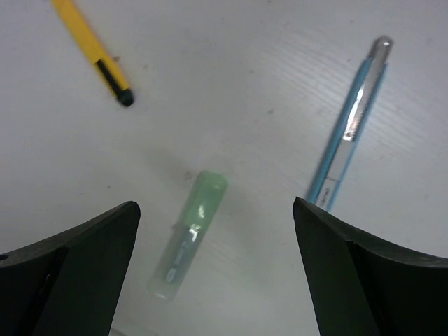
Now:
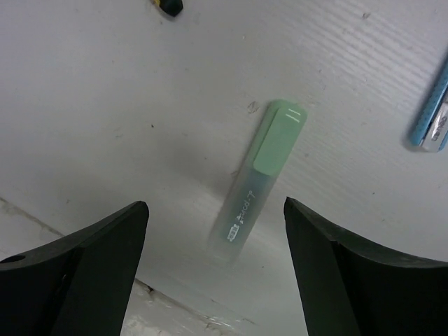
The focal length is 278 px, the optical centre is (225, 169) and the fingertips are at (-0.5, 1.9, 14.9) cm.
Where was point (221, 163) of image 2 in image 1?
[164, 217]
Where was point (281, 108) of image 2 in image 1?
[208, 178]
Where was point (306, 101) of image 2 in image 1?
[228, 172]
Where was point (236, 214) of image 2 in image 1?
[174, 260]
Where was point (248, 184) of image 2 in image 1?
[184, 236]
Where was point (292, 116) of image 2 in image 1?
[216, 184]
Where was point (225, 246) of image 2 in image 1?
[165, 287]
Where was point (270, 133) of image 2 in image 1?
[198, 197]
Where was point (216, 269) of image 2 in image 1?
[157, 307]
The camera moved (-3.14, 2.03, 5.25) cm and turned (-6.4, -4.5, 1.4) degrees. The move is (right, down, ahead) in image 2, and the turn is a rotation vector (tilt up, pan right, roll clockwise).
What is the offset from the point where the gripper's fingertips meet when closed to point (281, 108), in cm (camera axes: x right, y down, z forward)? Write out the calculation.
Same point in image 1: (208, 178)
Lens distortion: small
Without the rotation = (208, 178) rotated by (6.4, 4.5, -1.4) degrees = (230, 147)
Disparity in x = 230 − 281 = -51 px
Pixels from centre = 230 − 225 = 5 px
Depth = (focal length × move right − pixels from centre × move ahead) / disparity = (278 × (-3.14) − 5 × 5.25) / (-51) = (-872.92 − 26.25) / (-51) = -899.17 / (-51) = 17.6 cm
Right of the camera = (x − centre x) × depth / focal length = (281 − 225) × 17.6 / 278 = 3.5 cm
Down from the camera = (y − centre y) × depth / focal length = (108 − 169) × 17.6 / 278 = -3.9 cm
Offset = (right, down, depth) − fingertips = (3.5, -3.9, 17.6) − (-0.5, 1.9, 14.9) = (4.0, -5.8, 2.7) cm
Between the fingers? no
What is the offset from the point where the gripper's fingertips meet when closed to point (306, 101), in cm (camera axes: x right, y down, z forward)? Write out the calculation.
Same point in image 1: (228, 172)
Lens distortion: small
Without the rotation = (228, 172) rotated by (6.4, 4.5, -1.4) degrees = (250, 140)
Disparity in x = 250 − 306 = -56 px
Pixels from centre = 250 − 225 = 25 px
Depth = (focal length × move right − pixels from centre × move ahead) / disparity = (278 × (-3.14) − 25 × 5.25) / (-56) = (-872.92 − 131.25) / (-56) = -1004.17 / (-56) = 17.9 cm
Right of the camera = (x − centre x) × depth / focal length = (306 − 225) × 17.9 / 278 = 5.2 cm
Down from the camera = (y − centre y) × depth / focal length = (101 − 169) × 17.9 / 278 = -4.4 cm
Offset = (right, down, depth) − fingertips = (5.2, -4.4, 17.9) − (-0.5, 1.9, 14.9) = (5.7, -6.3, 3.0) cm
Between the fingers? no
